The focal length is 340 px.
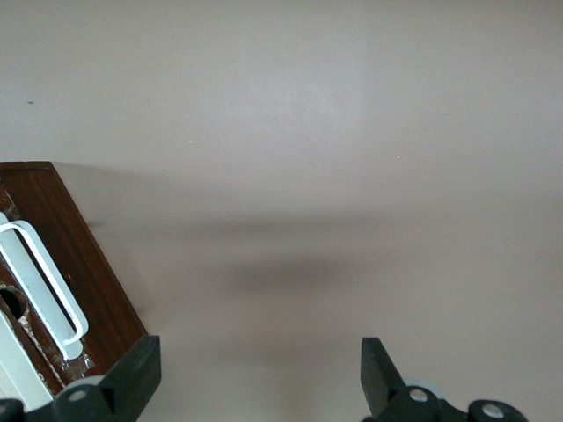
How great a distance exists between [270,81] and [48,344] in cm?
47.1

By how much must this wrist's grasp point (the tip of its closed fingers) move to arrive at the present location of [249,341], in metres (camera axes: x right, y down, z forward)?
(-0.052, 0.181, 0.467)

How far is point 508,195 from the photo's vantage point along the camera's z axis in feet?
1.85

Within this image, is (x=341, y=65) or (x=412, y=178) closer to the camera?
(x=341, y=65)

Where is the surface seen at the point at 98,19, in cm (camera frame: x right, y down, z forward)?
(-28.2, -29.9, 51.8)

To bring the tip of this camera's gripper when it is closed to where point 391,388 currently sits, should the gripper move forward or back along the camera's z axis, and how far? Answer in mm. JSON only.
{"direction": "back", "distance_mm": 53}

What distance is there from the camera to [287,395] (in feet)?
2.15

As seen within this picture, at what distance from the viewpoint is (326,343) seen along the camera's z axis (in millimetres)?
628

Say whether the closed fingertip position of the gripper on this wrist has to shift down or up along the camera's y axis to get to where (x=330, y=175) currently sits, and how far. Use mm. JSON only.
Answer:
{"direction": "up", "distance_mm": 119}

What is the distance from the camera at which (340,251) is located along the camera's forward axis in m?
0.59

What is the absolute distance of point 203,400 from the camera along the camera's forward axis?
2.162 feet

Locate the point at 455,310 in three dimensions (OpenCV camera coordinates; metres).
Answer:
(0.308, 0.171, 0.610)

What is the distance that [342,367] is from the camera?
63.9cm

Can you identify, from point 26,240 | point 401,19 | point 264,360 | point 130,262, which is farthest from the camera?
point 264,360

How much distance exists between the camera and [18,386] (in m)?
0.40

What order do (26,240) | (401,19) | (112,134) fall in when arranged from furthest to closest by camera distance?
(112,134)
(401,19)
(26,240)

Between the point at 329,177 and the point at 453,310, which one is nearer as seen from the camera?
the point at 329,177

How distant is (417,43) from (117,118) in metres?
0.48

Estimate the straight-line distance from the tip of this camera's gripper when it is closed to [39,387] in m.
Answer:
0.40

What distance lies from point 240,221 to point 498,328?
505mm

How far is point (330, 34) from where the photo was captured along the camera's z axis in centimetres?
51.7

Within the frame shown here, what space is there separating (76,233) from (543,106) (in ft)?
2.52

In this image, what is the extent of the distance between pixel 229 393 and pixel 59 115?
0.58 m

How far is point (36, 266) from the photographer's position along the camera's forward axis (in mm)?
436

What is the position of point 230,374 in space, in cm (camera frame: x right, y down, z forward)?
(-10.1, 30.3, 64.6)

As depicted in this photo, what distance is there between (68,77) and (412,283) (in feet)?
2.18
